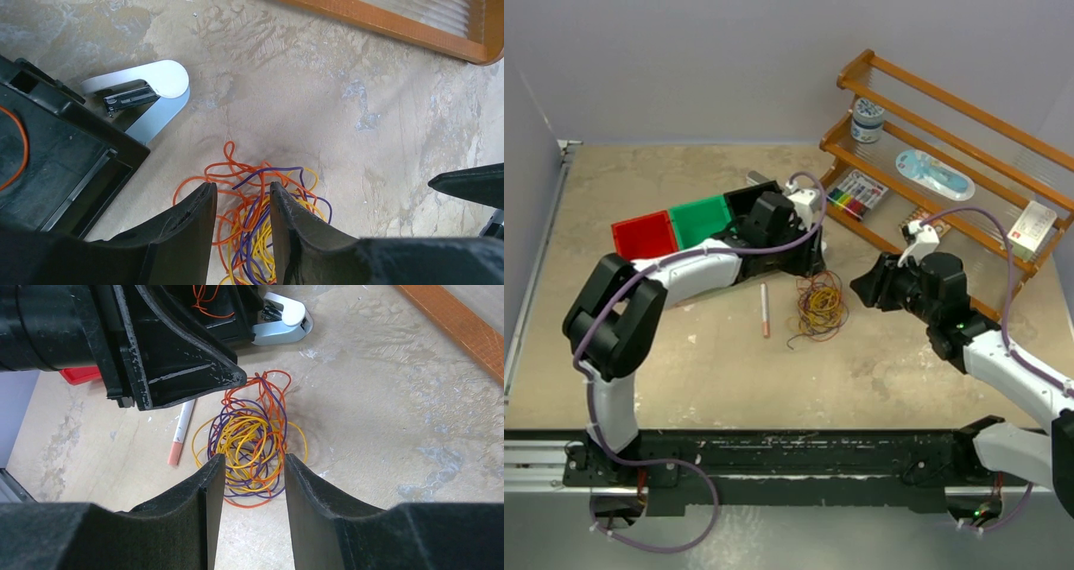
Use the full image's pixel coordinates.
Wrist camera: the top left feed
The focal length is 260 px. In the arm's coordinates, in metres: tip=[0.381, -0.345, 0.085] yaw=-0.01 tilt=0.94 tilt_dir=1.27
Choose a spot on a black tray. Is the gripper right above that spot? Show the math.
Black tray: pixel (65, 154)
Where the gripper would land: (215, 178)
Error right in the picture ≈ -0.103 m
Error up in the picture ≈ 0.018 m
Picture right, in the arm's axes = (cos(yaw), sin(yaw)) = (cos(-0.01), sin(-0.01)) = (1.000, -0.010)
Picture up, in the arm's axes = (-sin(yaw), cos(yaw)) = (0.010, 1.000)
Move = error right × picture right + error up × picture up = -0.103 × (1.000, -0.010) + 0.018 × (0.010, 1.000) = (-0.103, 0.019) m
New position = tip + move = (0.381, -0.345) + (-0.103, 0.019) = (0.278, -0.326) m
Distance to move = √((-0.103)² + 0.019²) = 0.105 m
Lined up (within 0.02 m)? 0.105 ≥ 0.02, so no
